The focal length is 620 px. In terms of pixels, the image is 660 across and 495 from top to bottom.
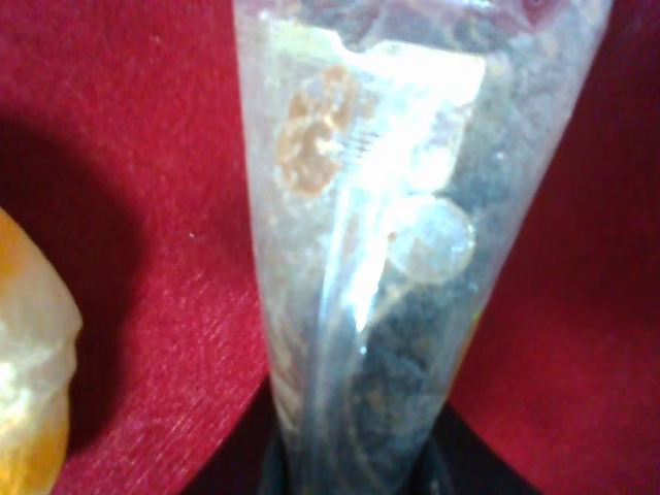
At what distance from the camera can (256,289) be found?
13.8 cm

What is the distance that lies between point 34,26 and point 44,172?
28 millimetres

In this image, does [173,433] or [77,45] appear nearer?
[77,45]

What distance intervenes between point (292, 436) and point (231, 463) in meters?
0.012

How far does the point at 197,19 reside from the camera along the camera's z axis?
0.120 m

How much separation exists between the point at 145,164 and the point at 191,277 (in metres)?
0.026

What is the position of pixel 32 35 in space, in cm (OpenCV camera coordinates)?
(-5.7, -4.0, 11.8)

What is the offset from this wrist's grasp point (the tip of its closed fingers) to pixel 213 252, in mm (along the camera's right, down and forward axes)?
(-30, -30, 11)

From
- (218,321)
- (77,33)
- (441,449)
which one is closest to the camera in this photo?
(441,449)

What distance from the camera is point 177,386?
14.5 cm

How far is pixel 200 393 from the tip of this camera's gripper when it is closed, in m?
0.041

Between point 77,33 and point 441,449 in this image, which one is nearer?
point 441,449

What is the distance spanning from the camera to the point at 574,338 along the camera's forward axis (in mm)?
149

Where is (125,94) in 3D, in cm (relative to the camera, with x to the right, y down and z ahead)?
(-4.1, -3.0, 12.3)

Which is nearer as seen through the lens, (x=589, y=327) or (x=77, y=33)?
(x=77, y=33)

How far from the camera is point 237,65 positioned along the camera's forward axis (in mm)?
123

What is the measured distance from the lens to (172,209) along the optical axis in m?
0.131

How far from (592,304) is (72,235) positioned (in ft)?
0.382

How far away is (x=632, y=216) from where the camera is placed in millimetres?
141

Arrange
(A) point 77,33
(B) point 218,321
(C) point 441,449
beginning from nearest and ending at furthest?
(C) point 441,449 < (A) point 77,33 < (B) point 218,321

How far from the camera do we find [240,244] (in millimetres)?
134

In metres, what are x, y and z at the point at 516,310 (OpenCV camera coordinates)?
(0.042, 0.014, 0.146)

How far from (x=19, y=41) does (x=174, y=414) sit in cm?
8.5

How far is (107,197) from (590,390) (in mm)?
120

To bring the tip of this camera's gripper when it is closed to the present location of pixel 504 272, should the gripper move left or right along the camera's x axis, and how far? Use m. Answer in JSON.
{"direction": "right", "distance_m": 0.035}

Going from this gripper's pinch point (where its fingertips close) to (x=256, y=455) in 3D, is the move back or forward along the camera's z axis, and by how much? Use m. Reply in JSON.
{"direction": "back", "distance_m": 0.039}

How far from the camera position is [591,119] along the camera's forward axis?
0.438 feet
